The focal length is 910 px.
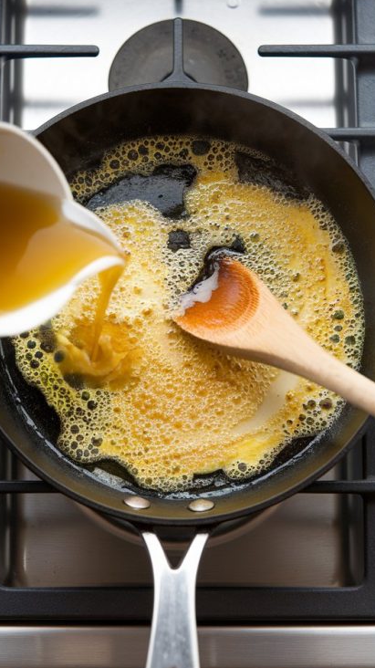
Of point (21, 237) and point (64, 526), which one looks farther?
point (64, 526)

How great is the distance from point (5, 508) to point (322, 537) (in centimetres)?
26

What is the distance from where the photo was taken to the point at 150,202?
29.8 inches

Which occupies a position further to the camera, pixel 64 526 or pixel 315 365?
pixel 64 526

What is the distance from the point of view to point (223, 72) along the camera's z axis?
78 centimetres

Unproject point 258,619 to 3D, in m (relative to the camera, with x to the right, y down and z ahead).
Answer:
(0.05, 0.22, 0.70)

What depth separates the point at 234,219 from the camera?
76 cm

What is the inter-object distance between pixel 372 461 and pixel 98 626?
0.25 m

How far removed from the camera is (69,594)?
0.70 metres

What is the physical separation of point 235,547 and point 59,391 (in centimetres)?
19

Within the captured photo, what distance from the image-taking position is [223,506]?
2.17 feet

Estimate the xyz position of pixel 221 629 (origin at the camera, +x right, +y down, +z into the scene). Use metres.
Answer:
(0.03, 0.23, 0.70)

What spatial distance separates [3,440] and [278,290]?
0.26 m

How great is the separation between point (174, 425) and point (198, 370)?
0.16 ft

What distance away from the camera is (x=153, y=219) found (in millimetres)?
754

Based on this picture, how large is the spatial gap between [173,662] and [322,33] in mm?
547

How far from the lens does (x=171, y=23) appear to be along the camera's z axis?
77cm

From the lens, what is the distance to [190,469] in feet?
2.37

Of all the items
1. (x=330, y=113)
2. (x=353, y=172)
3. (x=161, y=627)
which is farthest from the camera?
(x=330, y=113)

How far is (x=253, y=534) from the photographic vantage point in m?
0.75

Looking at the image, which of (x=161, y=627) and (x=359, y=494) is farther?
(x=359, y=494)

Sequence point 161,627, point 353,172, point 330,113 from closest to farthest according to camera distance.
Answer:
point 161,627 → point 353,172 → point 330,113

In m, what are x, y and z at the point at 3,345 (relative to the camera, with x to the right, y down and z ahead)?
(-0.15, 0.01, 0.73)
